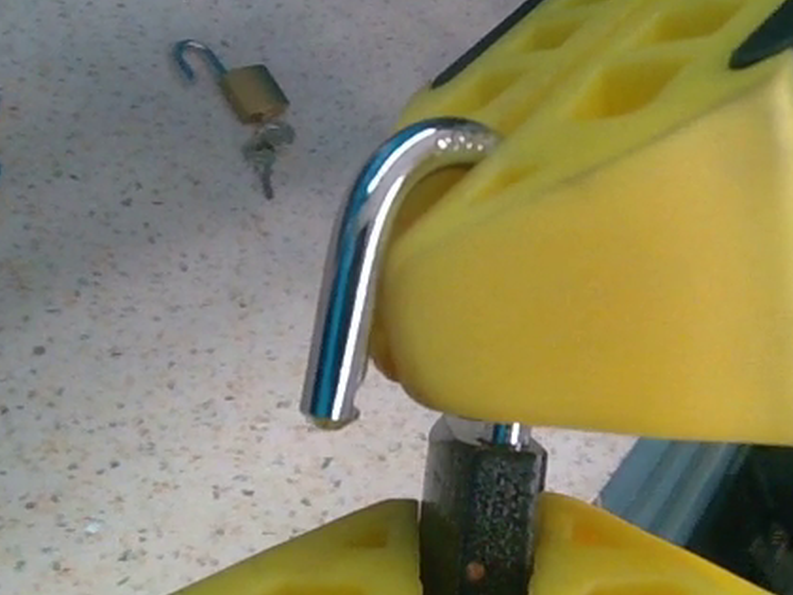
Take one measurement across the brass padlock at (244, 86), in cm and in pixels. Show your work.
True size ≈ 5.7 cm
Edges: (186, 40), (281, 115)
Size in the image = √((281 − 186)² + (115 − 40)²) = 121 px
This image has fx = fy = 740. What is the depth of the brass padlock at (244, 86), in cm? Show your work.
Distance from the camera = focal length × true size ÷ size in the image = 740 × 5.7 ÷ 121 = 34.9 cm
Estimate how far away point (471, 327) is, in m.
0.063
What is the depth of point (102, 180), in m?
0.291
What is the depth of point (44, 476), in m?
0.232
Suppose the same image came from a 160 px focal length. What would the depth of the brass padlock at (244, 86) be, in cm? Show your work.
Distance from the camera = focal length × true size ÷ size in the image = 160 × 5.7 ÷ 121 = 7.5 cm
